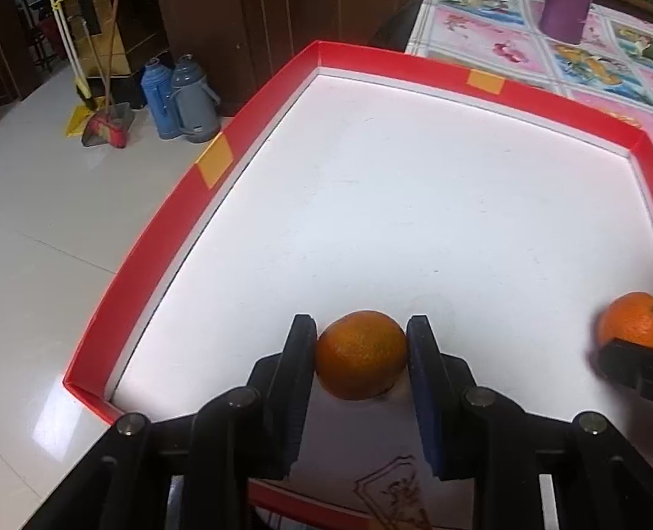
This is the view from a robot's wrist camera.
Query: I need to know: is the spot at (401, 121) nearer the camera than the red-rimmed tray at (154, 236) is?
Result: no
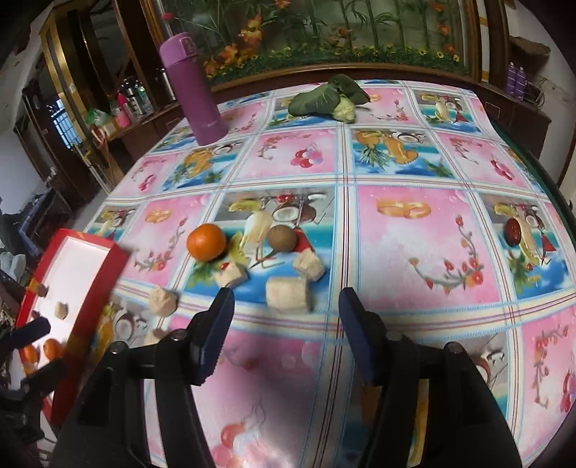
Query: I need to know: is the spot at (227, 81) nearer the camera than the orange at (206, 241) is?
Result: no
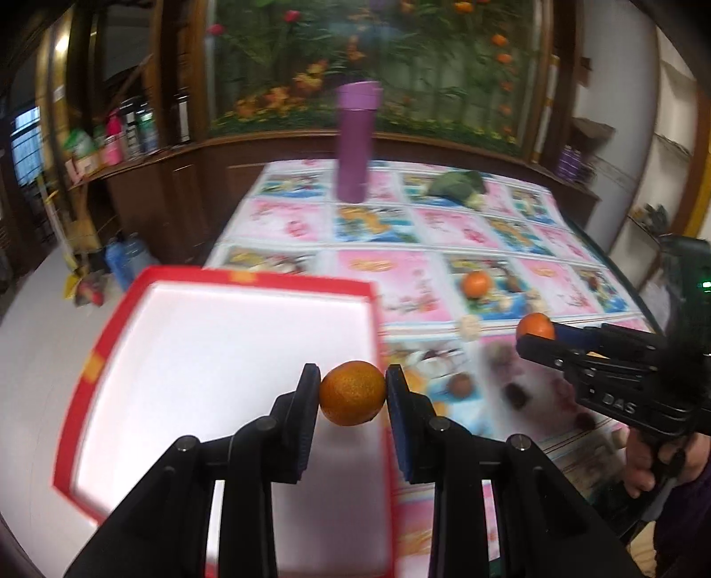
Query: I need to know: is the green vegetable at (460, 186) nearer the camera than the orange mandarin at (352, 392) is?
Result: no
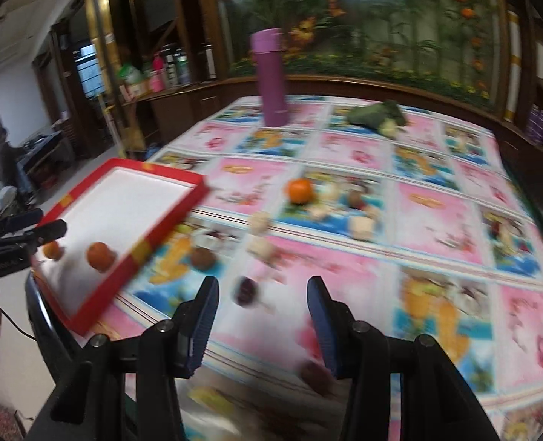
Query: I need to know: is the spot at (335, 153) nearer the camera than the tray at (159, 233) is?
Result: no
